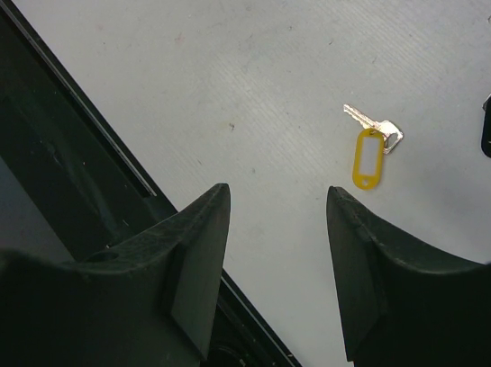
(1) Is the long yellow tag at 368,168 on the left or right of the gripper as seen in the photo?
(1) right
(2) left
Solution: (1)
(2) How much distance separates the camera from the long yellow tag at 368,168?
(1) 135 millimetres
(2) 578 millimetres
(3) 279 millimetres
(4) 1198 millimetres
Solution: (3)
